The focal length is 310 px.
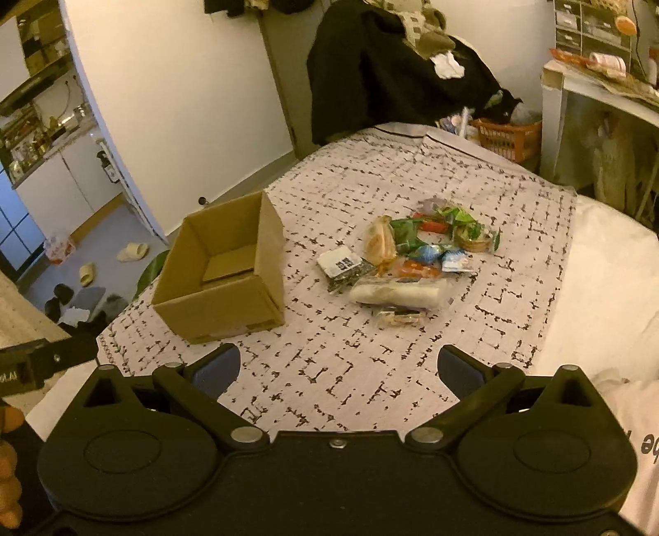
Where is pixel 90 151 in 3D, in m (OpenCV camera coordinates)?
(-1.932, -0.936, 1.674)

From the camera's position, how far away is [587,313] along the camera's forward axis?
0.296 meters

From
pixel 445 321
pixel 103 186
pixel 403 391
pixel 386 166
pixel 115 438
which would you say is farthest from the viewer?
pixel 103 186

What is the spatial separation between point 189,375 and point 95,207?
2710 mm

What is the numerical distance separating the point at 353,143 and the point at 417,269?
17.55 inches

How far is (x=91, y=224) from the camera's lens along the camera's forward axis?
1.891m

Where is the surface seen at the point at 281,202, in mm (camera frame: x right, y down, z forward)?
(-115, -141, 606)

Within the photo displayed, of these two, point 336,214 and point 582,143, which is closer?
point 336,214

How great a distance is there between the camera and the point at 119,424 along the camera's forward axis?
48mm

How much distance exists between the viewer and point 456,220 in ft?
1.302

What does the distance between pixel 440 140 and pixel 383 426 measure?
593 millimetres

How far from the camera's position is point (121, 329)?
453mm

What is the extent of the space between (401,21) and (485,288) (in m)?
0.659

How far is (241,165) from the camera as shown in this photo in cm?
156.2

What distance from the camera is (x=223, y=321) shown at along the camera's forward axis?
14.65 inches

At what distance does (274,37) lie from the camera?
1245 millimetres

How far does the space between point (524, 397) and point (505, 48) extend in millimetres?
1052

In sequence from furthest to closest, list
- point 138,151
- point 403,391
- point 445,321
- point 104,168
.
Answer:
1. point 104,168
2. point 138,151
3. point 445,321
4. point 403,391

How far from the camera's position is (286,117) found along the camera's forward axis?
1627 millimetres

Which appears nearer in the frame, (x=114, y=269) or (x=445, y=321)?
(x=445, y=321)

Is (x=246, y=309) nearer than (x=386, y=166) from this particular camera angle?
Yes

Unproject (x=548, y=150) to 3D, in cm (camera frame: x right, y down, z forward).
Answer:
(49.9, -28.6, 56.2)

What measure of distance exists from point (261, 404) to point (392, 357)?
0.157 m
